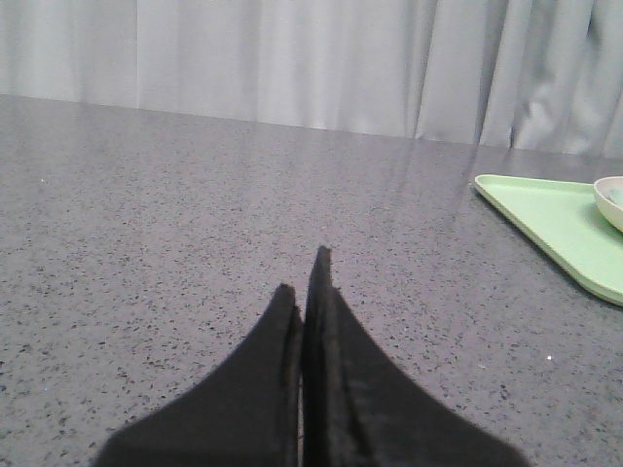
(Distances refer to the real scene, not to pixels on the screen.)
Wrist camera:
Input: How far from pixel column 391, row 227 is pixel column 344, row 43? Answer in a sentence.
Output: From pixel column 344, row 43 to pixel column 391, row 227 it is 38.9 cm.
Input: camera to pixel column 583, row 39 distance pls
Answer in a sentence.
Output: Relative to the camera, pixel column 583, row 39 sits at a depth of 72.6 cm.
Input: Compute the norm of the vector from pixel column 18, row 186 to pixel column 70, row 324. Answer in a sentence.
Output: distance from pixel column 18, row 186 to pixel column 70, row 324 is roughly 21.5 cm
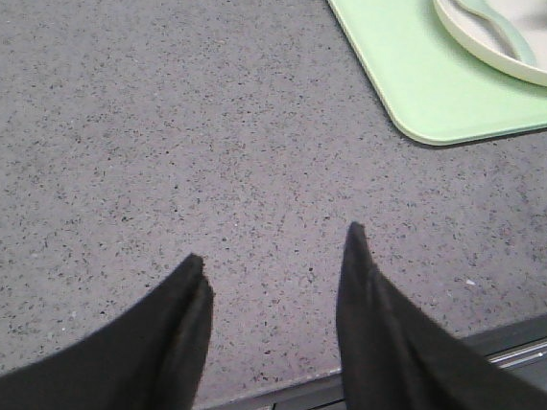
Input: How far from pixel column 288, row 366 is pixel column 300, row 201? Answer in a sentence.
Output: From pixel column 300, row 201 to pixel column 288, row 366 it is 11.2 cm.
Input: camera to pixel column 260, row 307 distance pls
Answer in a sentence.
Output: Relative to the camera, pixel column 260, row 307 sits at a depth of 28.7 cm.
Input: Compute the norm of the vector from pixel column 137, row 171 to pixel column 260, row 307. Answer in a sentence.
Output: distance from pixel column 137, row 171 to pixel column 260, row 307 is roughly 13.3 cm
